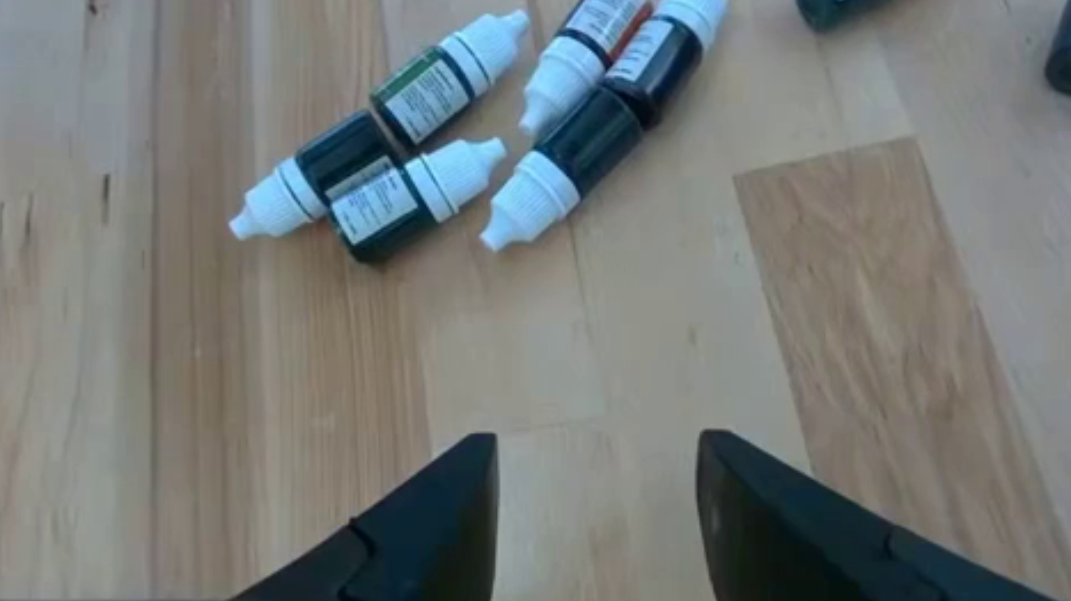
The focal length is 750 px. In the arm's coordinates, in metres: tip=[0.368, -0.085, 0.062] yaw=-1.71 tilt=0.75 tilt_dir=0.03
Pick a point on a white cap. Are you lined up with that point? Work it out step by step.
White cap: at (537, 196)
Spot straight below the gripper: (626, 531)
Gap right in the picture ≈ -0.017 m
Gap up in the picture ≈ 0.079 m
Picture right, in the arm's axes = (cos(yaw), sin(yaw)) = (cos(-1.71), sin(-1.71)) = (-0.139, -0.990)
Picture up, in the arm's axes = (-sin(yaw), cos(yaw)) = (0.990, -0.139)
Move = gap right × picture right + gap up × picture up = -0.017 × (-0.139, -0.990) + 0.079 × (0.990, -0.139) = (0.081, 0.006) m
New position = tip + move = (0.368, -0.085) + (0.081, 0.006) = (0.449, -0.079) m
Distance to move = √(0.081² + 0.006²) = 0.081 m
Lined up (within 0.02 m)? 0.081 ≥ 0.02, so no
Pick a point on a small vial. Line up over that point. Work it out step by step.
Small vial: at (613, 8)
Spot straight below the gripper: (626, 531)
Gap right in the picture ≈ 0.004 m
Gap up in the picture ≈ 0.130 m
Picture right, in the arm's axes = (cos(yaw), sin(yaw)) = (cos(-1.71), sin(-1.71)) = (-0.139, -0.990)
Picture up, in the arm's axes = (-sin(yaw), cos(yaw)) = (0.990, -0.139)
Move = gap right × picture right + gap up × picture up = 0.004 × (-0.139, -0.990) + 0.130 × (0.990, -0.139) = (0.128, -0.022) m
New position = tip + move = (0.368, -0.085) + (0.128, -0.022) = (0.496, -0.107) m
Distance to move = √(0.128² + (-0.022)²) = 0.130 m
Lined up before moving (within 0.02 m)? 0.130 ≥ 0.02, so no
